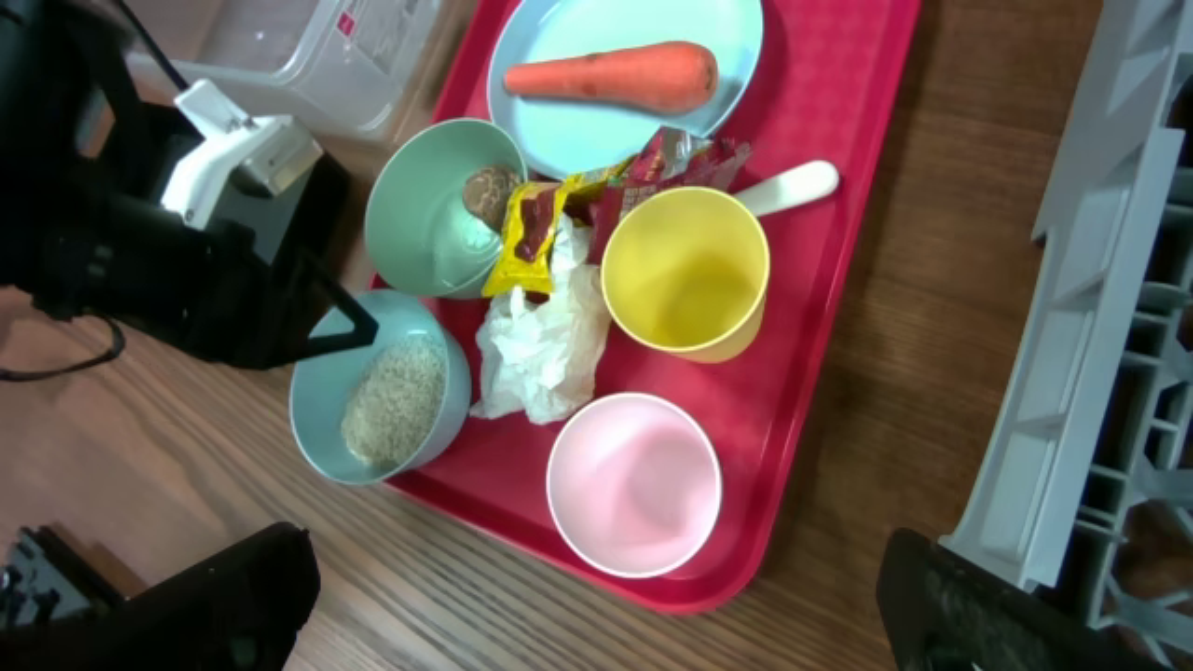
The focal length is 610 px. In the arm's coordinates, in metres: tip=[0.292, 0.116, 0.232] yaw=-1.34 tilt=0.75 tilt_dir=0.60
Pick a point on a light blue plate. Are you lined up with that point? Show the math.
Light blue plate: pixel (573, 136)
Where the gripper would land if it went straight down: (719, 519)
Gap right in the image ≈ -0.095 m
Gap up in the image ≈ 0.241 m
Image right, in the arm's axes = (cos(yaw), sin(yaw)) = (cos(-1.34), sin(-1.34)) = (0.229, -0.973)
Image up, in the arm's axes = (-sin(yaw), cos(yaw)) = (0.973, 0.229)
Move = gap right * image right + gap up * image up = -0.095 * (0.229, -0.973) + 0.241 * (0.973, 0.229) = (0.213, 0.148) m
Goal = tip + move = (0.292, 0.116) + (0.213, 0.148) = (0.505, 0.264) m
Length of the move = sqrt(0.213^2 + 0.148^2) = 0.259 m
Lined up (within 0.02 m)? 0.259 >= 0.02, so no
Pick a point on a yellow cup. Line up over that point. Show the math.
Yellow cup: pixel (685, 263)
Where the gripper would land if it went straight down: (719, 519)
Gap right in the image ≈ -0.018 m
Gap up in the image ≈ 0.129 m
Image right, in the arm's axes = (cos(yaw), sin(yaw)) = (cos(-1.34), sin(-1.34)) = (0.229, -0.973)
Image up, in the arm's axes = (-sin(yaw), cos(yaw)) = (0.973, 0.229)
Move = gap right * image right + gap up * image up = -0.018 * (0.229, -0.973) + 0.129 * (0.973, 0.229) = (0.121, 0.047) m
Goal = tip + move = (0.292, 0.116) + (0.121, 0.047) = (0.413, 0.163) m
Length of the move = sqrt(0.121^2 + 0.047^2) = 0.130 m
Lined up before the move (within 0.02 m)? 0.130 >= 0.02, so no
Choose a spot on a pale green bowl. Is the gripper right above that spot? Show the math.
Pale green bowl: pixel (433, 245)
Where the gripper would land if it went straight down: (719, 519)
Gap right in the image ≈ -0.201 m
Gap up in the image ≈ 0.179 m
Image right, in the arm's axes = (cos(yaw), sin(yaw)) = (cos(-1.34), sin(-1.34)) = (0.229, -0.973)
Image up, in the arm's axes = (-sin(yaw), cos(yaw)) = (0.973, 0.229)
Move = gap right * image right + gap up * image up = -0.201 * (0.229, -0.973) + 0.179 * (0.973, 0.229) = (0.128, 0.237) m
Goal = tip + move = (0.292, 0.116) + (0.128, 0.237) = (0.420, 0.353) m
Length of the move = sqrt(0.128^2 + 0.237^2) = 0.269 m
Lined up (within 0.02 m)? 0.269 >= 0.02, so no
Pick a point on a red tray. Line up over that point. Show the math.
Red tray: pixel (813, 110)
Where the gripper would land if it went straight down: (719, 519)
Gap right in the image ≈ 0.056 m
Gap up in the image ≈ 0.228 m
Image right, in the arm's axes = (cos(yaw), sin(yaw)) = (cos(-1.34), sin(-1.34)) = (0.229, -0.973)
Image up, in the arm's axes = (-sin(yaw), cos(yaw)) = (0.973, 0.229)
Move = gap right * image right + gap up * image up = 0.056 * (0.229, -0.973) + 0.228 * (0.973, 0.229) = (0.235, -0.002) m
Goal = tip + move = (0.292, 0.116) + (0.235, -0.002) = (0.527, 0.114) m
Length of the move = sqrt(0.235^2 + (-0.002)^2) = 0.235 m
Lined up before the move (within 0.02 m)? 0.235 >= 0.02, so no
